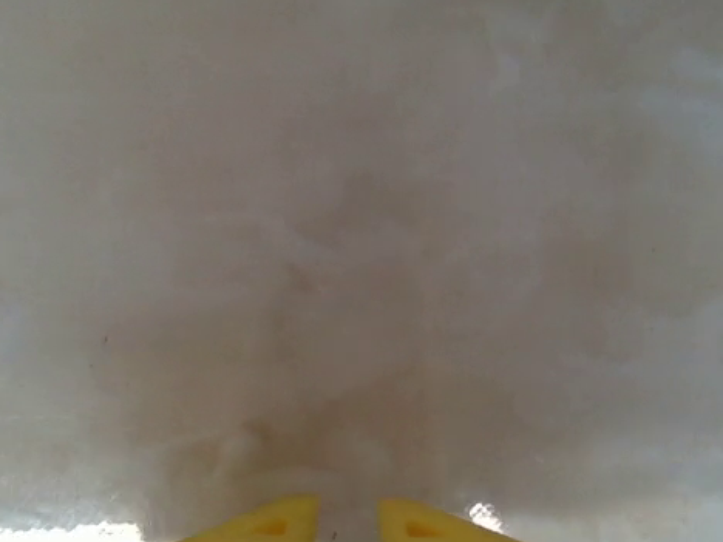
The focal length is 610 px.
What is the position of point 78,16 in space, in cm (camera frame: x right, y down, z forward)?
(-3.9, -3.5, 8.3)

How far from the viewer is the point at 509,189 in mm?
95

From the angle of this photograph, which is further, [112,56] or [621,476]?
[621,476]

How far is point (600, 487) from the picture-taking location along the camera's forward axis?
0.105 meters

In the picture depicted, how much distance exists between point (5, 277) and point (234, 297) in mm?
33

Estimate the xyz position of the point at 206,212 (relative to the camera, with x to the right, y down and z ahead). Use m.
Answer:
(-0.023, -0.009, 0.089)

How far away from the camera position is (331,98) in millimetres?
89

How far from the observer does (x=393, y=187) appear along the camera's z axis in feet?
0.303

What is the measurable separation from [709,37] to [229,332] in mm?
86

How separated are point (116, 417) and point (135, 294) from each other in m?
0.020

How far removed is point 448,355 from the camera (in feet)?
0.320

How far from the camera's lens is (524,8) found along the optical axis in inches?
3.58

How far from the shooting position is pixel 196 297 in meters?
0.091

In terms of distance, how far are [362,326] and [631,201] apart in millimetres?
47

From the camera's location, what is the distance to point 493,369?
0.099 metres

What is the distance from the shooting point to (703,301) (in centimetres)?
10.2

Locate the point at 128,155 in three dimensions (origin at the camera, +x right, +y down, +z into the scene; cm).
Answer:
(-3.3, -1.7, 8.7)

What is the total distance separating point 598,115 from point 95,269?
0.261 feet

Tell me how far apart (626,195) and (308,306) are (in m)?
0.053
